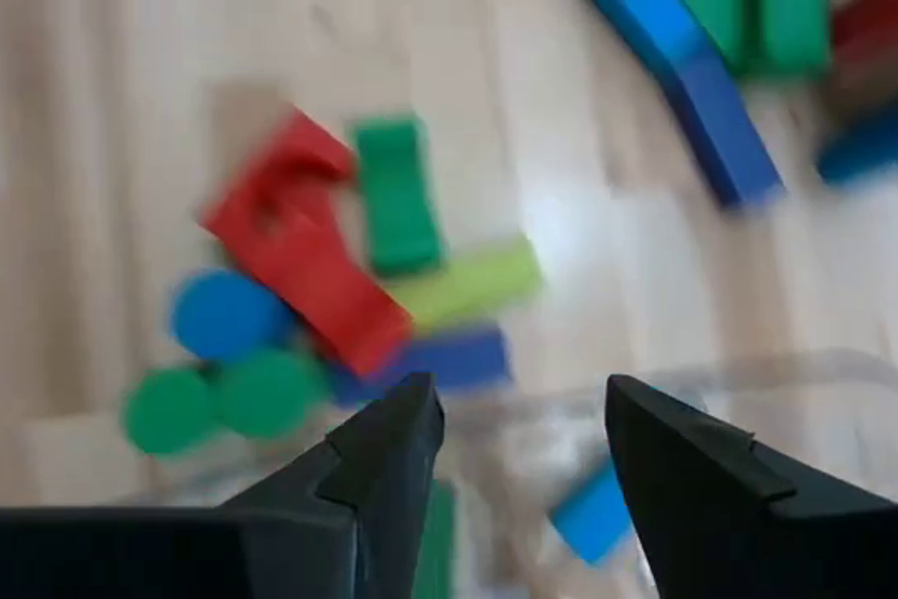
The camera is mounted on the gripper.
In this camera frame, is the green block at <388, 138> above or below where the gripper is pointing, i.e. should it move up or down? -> up
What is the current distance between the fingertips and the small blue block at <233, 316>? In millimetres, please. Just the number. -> 114
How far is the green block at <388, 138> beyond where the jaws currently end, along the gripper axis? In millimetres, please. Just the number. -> 131
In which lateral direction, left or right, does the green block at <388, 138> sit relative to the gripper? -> left
